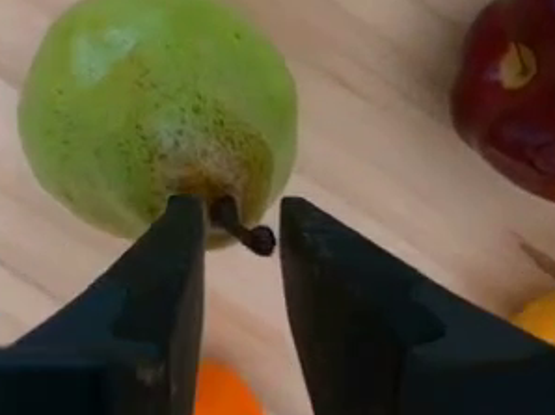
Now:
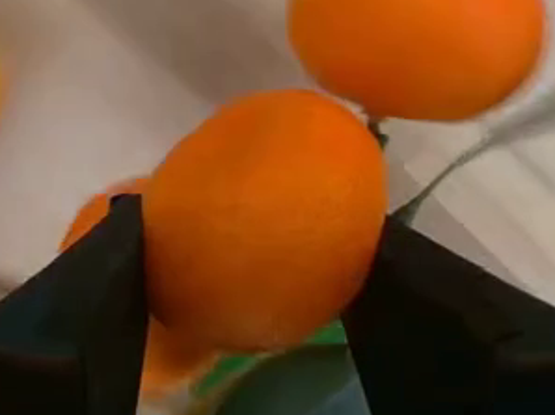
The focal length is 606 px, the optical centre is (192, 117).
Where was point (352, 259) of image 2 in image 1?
on the gripper
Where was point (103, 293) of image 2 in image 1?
on the gripper
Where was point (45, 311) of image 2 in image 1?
on the gripper
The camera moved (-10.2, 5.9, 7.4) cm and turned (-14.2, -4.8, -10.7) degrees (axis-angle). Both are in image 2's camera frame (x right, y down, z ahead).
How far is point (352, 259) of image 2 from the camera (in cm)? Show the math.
In image 1: it moves with the camera, so can't triangulate
Depth by eye ≈ 8.3 cm
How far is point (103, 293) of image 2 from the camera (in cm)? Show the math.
In image 1: it moves with the camera, so can't triangulate
Depth by eye ≈ 6.9 cm
